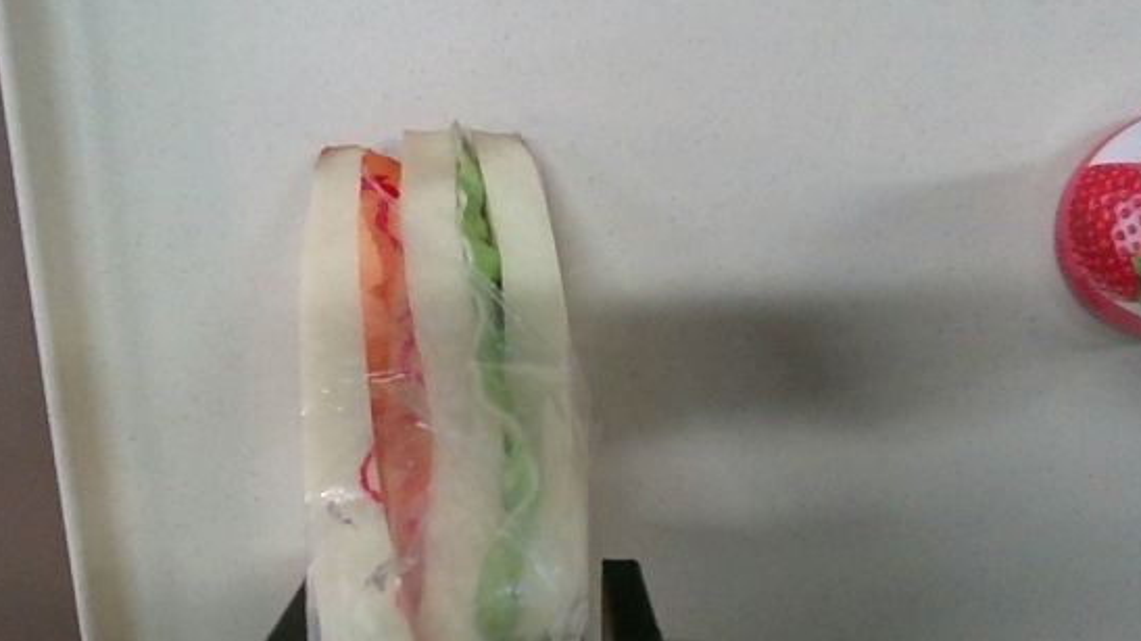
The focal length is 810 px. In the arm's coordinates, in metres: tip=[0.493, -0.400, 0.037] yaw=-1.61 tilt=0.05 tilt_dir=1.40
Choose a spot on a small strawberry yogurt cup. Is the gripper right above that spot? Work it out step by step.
Small strawberry yogurt cup: pixel (1127, 222)
Where the gripper would land: (467, 561)
Error right in the picture ≈ 0.130 m
Error up in the picture ≈ 0.067 m
Picture right, in the arm's axes = (cos(yaw), sin(yaw)) = (cos(-1.61), sin(-1.61)) = (-0.039, -0.999)
Picture up, in the arm's axes = (-sin(yaw), cos(yaw)) = (0.999, -0.039)
Move = error right × picture right + error up × picture up = 0.130 × (-0.039, -0.999) + 0.067 × (0.999, -0.039) = (0.062, -0.132) m
New position = tip + move = (0.493, -0.400) + (0.062, -0.132) = (0.555, -0.532) m
Length of the move = √(0.062² + (-0.132)²) = 0.146 m
Lined up (within 0.02 m)? 0.146 ≥ 0.02, so no
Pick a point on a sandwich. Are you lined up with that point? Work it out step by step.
Sandwich: pixel (449, 458)
Where the gripper would land: (467, 561)
Error right in the picture ≈ 0.003 m
Error up in the picture ≈ 0.035 m
Picture right, in the arm's axes = (cos(yaw), sin(yaw)) = (cos(-1.61), sin(-1.61)) = (-0.039, -0.999)
Picture up, in the arm's axes = (-sin(yaw), cos(yaw)) = (0.999, -0.039)
Move = error right × picture right + error up × picture up = 0.003 × (-0.039, -0.999) + 0.035 × (0.999, -0.039) = (0.035, -0.004) m
New position = tip + move = (0.493, -0.400) + (0.035, -0.004) = (0.528, -0.404) m
Length of the move = √(0.035² + (-0.004)²) = 0.035 m
Lined up (within 0.02 m)? 0.035 ≥ 0.02, so no
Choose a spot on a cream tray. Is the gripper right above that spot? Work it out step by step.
Cream tray: pixel (793, 38)
Where the gripper would land: (467, 561)
Error right in the picture ≈ 0.071 m
Error up in the picture ≈ 0.106 m
Picture right, in the arm's axes = (cos(yaw), sin(yaw)) = (cos(-1.61), sin(-1.61)) = (-0.039, -0.999)
Picture up, in the arm's axes = (-sin(yaw), cos(yaw)) = (0.999, -0.039)
Move = error right × picture right + error up × picture up = 0.071 × (-0.039, -0.999) + 0.106 × (0.999, -0.039) = (0.103, -0.075) m
New position = tip + move = (0.493, -0.400) + (0.103, -0.075) = (0.596, -0.475) m
Length of the move = √(0.103² + (-0.075)²) = 0.127 m
Lined up (within 0.02 m)? 0.127 ≥ 0.02, so no
